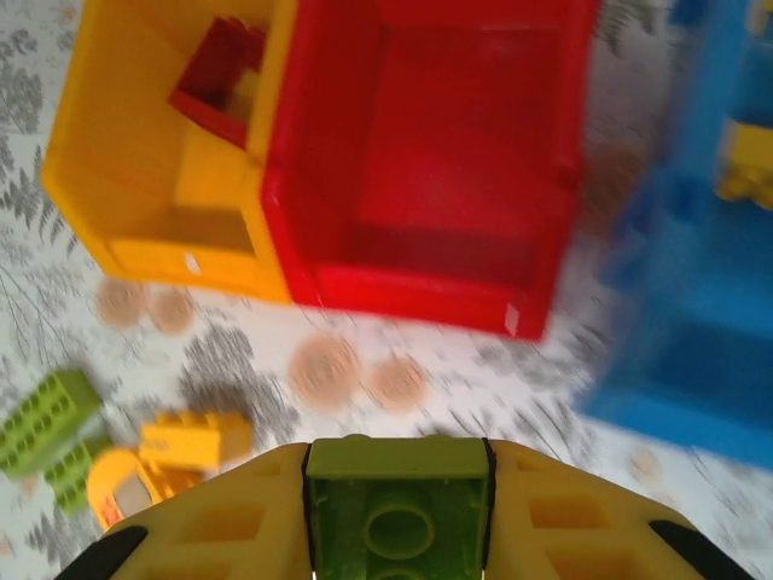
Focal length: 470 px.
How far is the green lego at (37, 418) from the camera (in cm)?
28.2
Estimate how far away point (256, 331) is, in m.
0.271
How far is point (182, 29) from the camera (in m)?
0.275
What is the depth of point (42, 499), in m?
0.293
